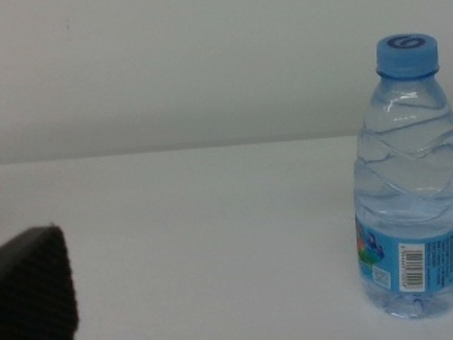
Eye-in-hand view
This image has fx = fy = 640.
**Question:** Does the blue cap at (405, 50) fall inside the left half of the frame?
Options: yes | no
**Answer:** no

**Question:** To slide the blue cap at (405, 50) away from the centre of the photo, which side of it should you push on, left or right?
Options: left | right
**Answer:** left

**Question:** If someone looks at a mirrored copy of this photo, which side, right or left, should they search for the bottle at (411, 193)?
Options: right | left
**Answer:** left

